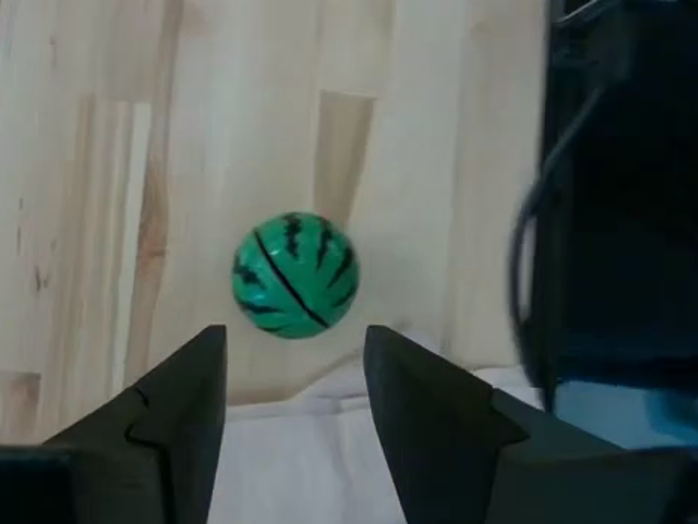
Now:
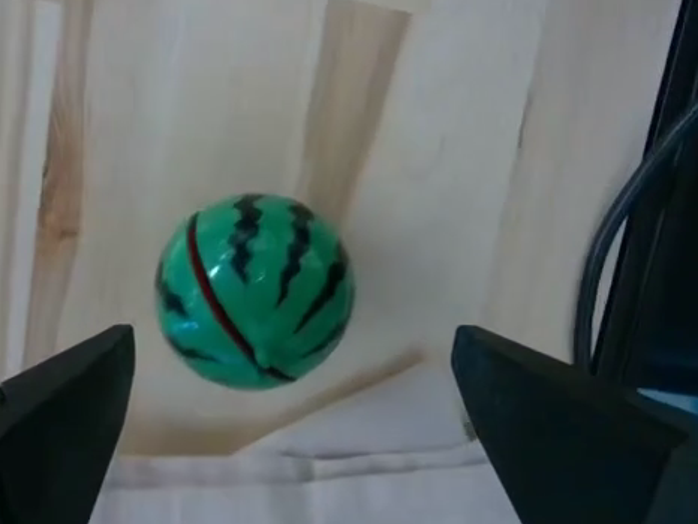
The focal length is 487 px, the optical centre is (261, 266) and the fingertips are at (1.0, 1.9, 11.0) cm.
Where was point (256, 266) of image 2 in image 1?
[302, 249]
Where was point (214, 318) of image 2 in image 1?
[278, 281]
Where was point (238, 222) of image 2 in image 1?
[287, 226]
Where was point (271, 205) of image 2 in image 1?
[305, 216]
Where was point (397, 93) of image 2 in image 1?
[372, 149]
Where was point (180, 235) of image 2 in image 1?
[248, 238]
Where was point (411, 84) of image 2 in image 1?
[380, 143]
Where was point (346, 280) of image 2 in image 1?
[355, 259]
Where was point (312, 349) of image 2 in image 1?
[339, 300]
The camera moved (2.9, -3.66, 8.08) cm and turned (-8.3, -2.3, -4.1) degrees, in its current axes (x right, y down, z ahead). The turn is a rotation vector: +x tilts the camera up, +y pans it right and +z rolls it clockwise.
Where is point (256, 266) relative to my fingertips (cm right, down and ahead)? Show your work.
Match in image 1: (302, 249)
Lens distortion: small
With the camera's turn undone = (302, 249) rotated by (8.3, 2.3, 4.1) degrees = (326, 181)
Disparity in y = 181 - 266 = -85 px
Pixels from centre = 181 - 266 = -85 px
Depth = (focal length * move down - pixels from centre * move ahead) / disparity = (487 * (-3.66) - (-85) * 8.08) / (-85) = (-1782.42 - (-686.8)) / (-85) = -1095.62 / (-85) = 12.9 cm
Right of the camera = (x - centre x) * depth / focal length = (256 - 261) * 12.9 / 487 = -0.1 cm
Down from the camera = (y - centre y) * depth / focal length = (266 - 266) * 12.9 / 487 = 0.0 cm
From the fingertips = (right, down, depth) - fingertips = (-0.1, 0.0, 12.9) - (1.0, 1.9, 11.0) = (-1.1, -1.9, 1.9) cm
Between the fingers? no
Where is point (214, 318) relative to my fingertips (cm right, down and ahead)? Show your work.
Match in image 1: (278, 281)
Lens distortion: small
With the camera's turn undone = (278, 281) rotated by (8.3, 2.3, 4.1) degrees = (299, 212)
Disparity in y = 212 - 318 = -106 px
Pixels from centre = 212 - 266 = -54 px
Depth = (focal length * move down - pixels from centre * move ahead) / disparity = (487 * (-3.66) - (-54) * 8.08) / (-106) = (-1782.42 - (-436.32)) / (-106) = -1346.1 / (-106) = 12.7 cm
Right of the camera = (x - centre x) * depth / focal length = (214 - 261) * 12.7 / 487 = -1.2 cm
Down from the camera = (y - centre y) * depth / focal length = (318 - 266) * 12.7 / 487 = 1.4 cm
From the fingertips = (right, down, depth) - fingertips = (-1.2, 1.4, 12.7) - (1.0, 1.9, 11.0) = (-2.2, -0.5, 1.7) cm
Between the fingers? no
